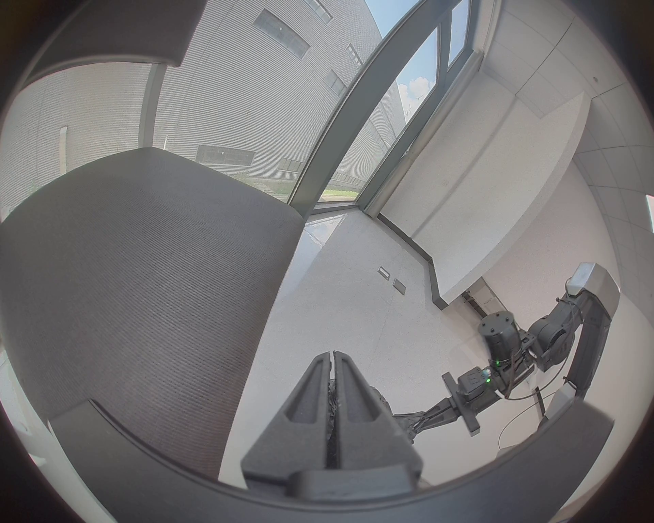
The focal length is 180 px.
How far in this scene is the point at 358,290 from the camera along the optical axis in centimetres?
100.8

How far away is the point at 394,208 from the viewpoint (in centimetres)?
240.7

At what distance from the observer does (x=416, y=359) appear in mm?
827

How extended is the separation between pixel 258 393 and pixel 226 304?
0.46 m

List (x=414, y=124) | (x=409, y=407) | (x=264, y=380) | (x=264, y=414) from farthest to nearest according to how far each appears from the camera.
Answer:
(x=414, y=124) > (x=409, y=407) > (x=264, y=380) > (x=264, y=414)

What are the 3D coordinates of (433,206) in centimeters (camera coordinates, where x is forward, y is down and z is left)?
(213.9, -77.2, -145.9)

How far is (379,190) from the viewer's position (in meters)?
2.15

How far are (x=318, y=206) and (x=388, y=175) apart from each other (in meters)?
1.22

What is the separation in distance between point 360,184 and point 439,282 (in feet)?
4.80

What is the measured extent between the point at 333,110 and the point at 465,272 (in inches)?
62.15

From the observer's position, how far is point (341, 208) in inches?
74.07

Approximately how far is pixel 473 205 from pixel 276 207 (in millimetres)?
2653

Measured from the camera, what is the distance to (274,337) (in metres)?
0.56

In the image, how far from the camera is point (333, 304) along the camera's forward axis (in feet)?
2.72

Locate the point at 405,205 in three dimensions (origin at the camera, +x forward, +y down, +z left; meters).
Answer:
(2.326, -0.821, -1.106)

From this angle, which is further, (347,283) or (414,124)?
(414,124)

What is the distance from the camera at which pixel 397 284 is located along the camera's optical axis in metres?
1.33

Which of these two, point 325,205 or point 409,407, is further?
point 325,205

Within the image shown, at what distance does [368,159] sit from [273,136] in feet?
4.45

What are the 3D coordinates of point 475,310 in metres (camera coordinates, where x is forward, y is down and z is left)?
(2.065, 0.694, -2.163)

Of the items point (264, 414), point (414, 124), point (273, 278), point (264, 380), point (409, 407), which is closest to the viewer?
point (273, 278)

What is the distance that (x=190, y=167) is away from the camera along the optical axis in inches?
8.91
